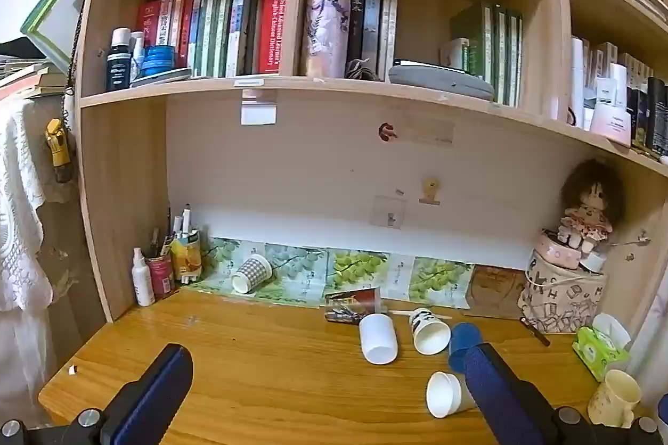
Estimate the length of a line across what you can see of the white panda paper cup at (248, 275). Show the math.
Physical span ~ 10.7 cm
Edges: (233, 288), (267, 261)
Span in the image = sqrt((267 - 233)**2 + (288 - 261)**2) = 43 px
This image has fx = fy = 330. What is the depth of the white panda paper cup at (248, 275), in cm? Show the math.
Depth = focal length * physical span / span in the image = 330 * 10.7 / 43 = 82.1 cm
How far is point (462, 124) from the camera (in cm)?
64.2
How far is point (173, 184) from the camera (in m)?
0.773
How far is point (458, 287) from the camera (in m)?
0.792
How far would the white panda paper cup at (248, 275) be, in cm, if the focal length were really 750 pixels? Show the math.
Depth = focal length * physical span / span in the image = 750 * 10.7 / 43 = 186.6 cm
